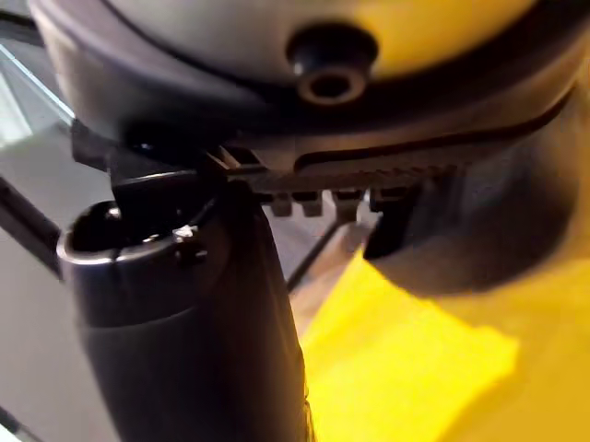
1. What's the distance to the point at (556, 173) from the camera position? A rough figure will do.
138 millimetres
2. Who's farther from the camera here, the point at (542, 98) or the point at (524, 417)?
The point at (524, 417)
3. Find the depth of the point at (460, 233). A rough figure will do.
156 millimetres
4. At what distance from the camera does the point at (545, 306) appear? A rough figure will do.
134 millimetres
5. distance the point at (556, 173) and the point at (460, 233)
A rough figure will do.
52 millimetres
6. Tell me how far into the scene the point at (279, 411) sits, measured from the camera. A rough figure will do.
70 millimetres
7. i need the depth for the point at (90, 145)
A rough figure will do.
66 millimetres
